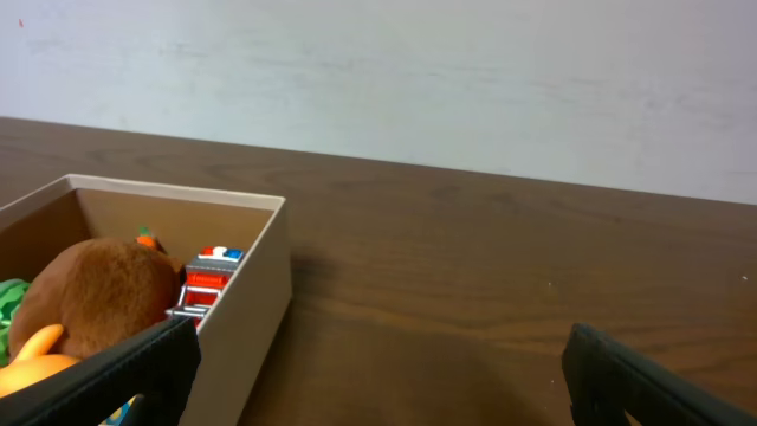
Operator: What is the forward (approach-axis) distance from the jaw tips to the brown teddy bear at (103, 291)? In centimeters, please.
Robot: roughly 11.3 cm
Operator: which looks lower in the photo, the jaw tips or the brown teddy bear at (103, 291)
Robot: the jaw tips
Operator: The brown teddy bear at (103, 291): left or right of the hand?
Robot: left
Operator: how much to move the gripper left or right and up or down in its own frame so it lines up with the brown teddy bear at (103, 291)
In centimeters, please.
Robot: left 16.2 cm / down 6.6 cm
